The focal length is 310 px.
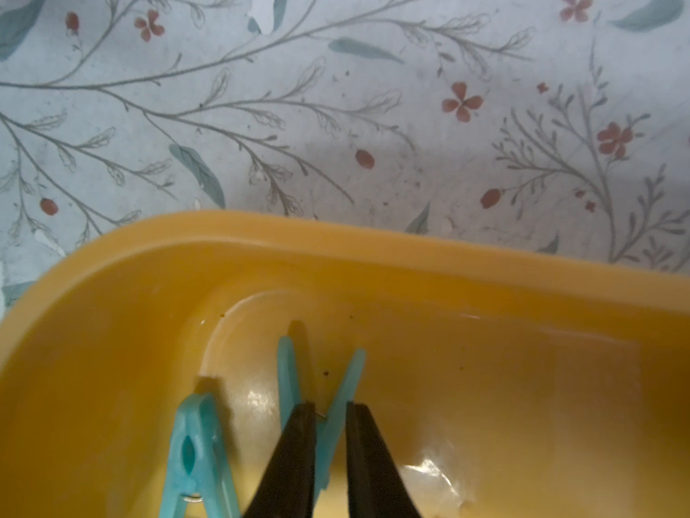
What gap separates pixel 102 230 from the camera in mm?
120

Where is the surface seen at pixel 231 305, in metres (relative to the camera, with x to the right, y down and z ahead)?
(-0.043, 0.016, 0.114)

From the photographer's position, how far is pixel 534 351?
11.6 cm

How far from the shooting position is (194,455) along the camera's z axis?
107mm

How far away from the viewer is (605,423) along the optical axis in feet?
0.384

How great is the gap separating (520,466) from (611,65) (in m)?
0.143

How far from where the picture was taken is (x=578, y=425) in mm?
117

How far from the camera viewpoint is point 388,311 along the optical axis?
0.116 meters

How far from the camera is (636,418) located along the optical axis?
11.7 cm

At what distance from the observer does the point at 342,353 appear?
0.116 meters

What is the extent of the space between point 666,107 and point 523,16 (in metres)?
0.062

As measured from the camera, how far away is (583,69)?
120 millimetres

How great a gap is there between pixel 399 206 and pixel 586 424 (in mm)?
99

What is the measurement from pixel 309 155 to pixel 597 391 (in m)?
0.133

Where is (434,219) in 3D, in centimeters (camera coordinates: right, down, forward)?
(3.4, -1.5, 12.0)

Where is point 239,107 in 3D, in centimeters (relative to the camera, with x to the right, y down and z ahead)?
(-4.3, -5.7, 12.0)

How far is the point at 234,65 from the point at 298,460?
0.130m

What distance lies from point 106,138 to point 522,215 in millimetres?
168
